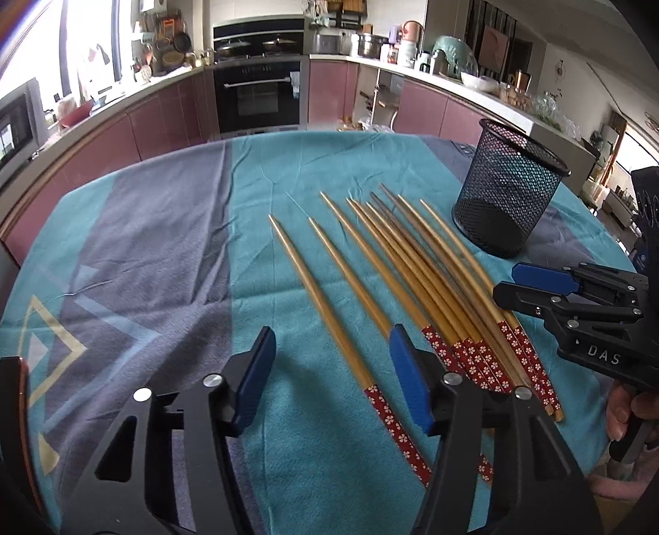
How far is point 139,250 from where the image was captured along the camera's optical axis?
16.4 cm

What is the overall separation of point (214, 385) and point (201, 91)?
2.379 meters

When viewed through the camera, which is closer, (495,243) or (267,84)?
(495,243)

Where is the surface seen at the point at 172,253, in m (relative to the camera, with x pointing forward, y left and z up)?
(0.165, 0.120, 0.009)

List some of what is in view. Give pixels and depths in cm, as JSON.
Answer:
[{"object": "teal tablecloth", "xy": [173, 255], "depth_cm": 16.3}]

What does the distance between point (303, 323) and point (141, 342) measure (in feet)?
0.339

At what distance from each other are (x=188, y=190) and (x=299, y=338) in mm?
190

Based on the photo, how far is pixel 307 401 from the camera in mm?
111

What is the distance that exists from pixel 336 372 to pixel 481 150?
19.4 centimetres

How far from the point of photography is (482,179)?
0.562 feet

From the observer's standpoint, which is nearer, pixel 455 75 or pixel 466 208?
pixel 466 208

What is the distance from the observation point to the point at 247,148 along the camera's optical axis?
0.865 ft

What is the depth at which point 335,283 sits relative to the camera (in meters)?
0.159

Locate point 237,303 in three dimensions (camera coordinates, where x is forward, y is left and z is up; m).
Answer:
(0.144, 0.056, -0.022)

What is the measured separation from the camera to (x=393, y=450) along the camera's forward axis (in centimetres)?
9.5

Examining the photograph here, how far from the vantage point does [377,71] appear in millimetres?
1322

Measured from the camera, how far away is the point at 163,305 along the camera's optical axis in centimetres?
13.7

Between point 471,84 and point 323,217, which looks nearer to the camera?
point 323,217
